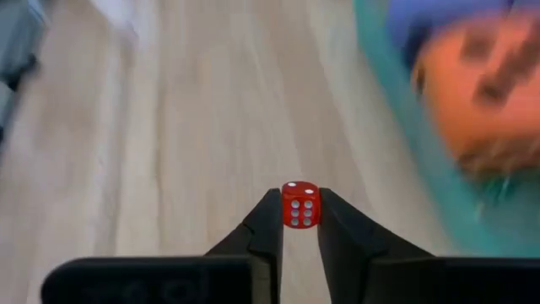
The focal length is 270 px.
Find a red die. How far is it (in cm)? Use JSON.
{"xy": [300, 197], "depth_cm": 9.6}
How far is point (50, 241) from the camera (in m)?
0.256
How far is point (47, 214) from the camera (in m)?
0.273
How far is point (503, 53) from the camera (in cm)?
13.8
